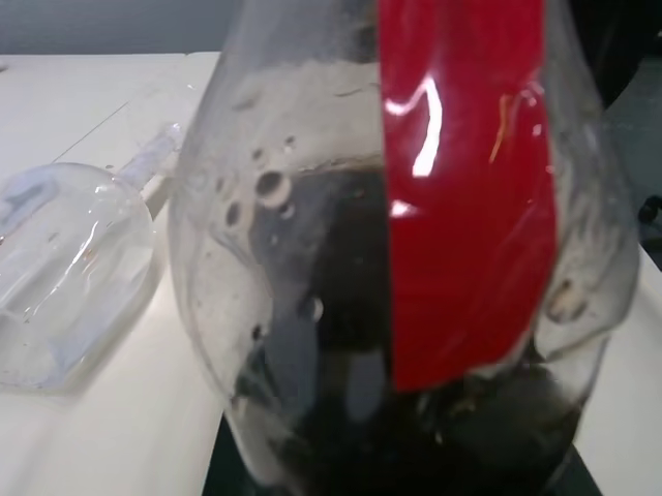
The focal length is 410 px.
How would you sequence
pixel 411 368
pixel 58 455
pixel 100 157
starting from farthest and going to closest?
pixel 100 157 → pixel 58 455 → pixel 411 368

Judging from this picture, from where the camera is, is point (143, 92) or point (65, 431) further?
point (143, 92)

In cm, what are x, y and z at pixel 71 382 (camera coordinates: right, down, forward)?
(-12.3, 6.4, 19.2)

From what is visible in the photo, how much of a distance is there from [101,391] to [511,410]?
181mm

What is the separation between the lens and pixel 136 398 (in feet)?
0.610

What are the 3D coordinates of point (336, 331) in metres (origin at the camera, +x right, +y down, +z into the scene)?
(0.001, 0.017, 0.087)

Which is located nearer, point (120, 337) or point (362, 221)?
point (362, 221)

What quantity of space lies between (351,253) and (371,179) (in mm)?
25

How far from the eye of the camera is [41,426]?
0.177m

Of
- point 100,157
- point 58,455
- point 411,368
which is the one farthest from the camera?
point 100,157

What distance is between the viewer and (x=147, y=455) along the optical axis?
167 millimetres

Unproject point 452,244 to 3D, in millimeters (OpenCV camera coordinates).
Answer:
(31, -1, 104)

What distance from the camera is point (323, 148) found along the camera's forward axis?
0.408 ft

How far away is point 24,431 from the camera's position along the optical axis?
176 mm

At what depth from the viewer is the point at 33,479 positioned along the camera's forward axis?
0.530 ft

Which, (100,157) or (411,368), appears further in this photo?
(100,157)

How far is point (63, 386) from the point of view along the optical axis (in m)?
0.190

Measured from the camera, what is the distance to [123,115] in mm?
432

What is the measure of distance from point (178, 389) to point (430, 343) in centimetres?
13.9

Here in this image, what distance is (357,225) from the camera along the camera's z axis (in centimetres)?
10.5

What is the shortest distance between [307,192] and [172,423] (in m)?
0.127

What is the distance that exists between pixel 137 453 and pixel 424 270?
0.147m
